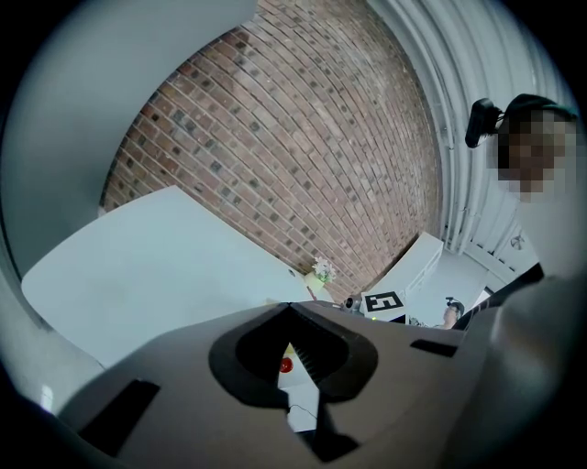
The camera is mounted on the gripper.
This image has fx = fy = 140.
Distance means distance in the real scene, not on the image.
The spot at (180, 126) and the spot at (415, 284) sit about 2.175 m from each other.
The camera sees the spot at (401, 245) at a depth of 1.256 m.
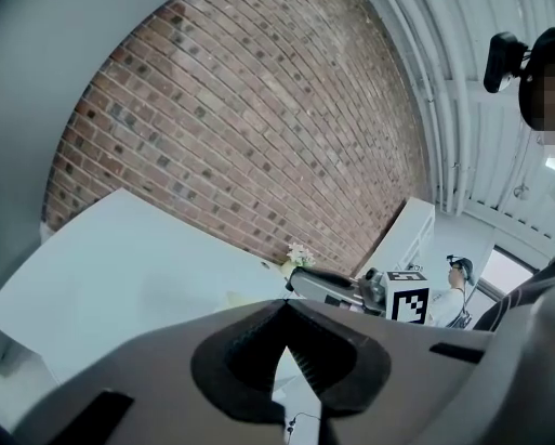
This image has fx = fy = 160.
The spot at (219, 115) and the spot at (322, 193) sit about 0.671 m from each other.
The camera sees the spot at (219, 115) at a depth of 0.556 m.
